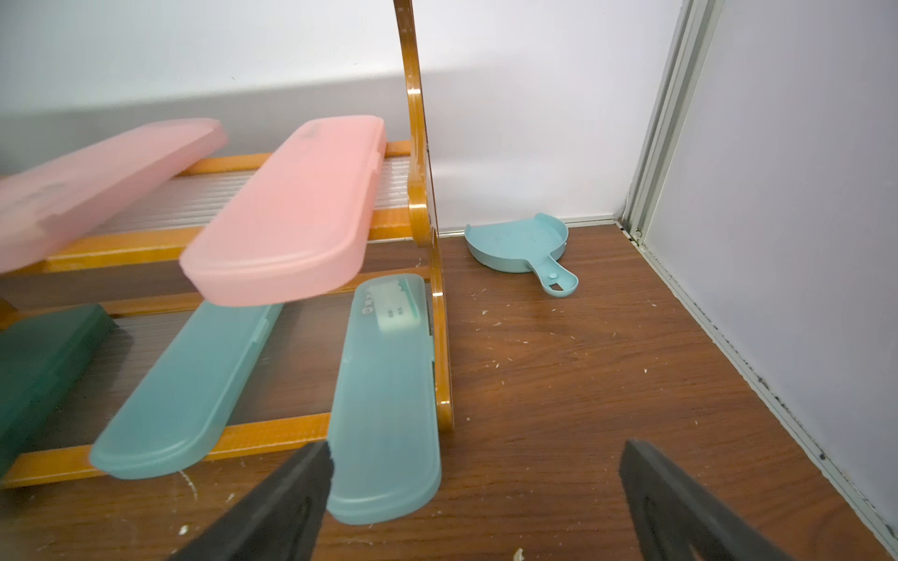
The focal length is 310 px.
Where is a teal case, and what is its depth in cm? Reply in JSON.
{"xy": [381, 431], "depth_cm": 21.5}
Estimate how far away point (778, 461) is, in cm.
22.7
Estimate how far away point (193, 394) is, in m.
0.250
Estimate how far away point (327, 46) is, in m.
0.369
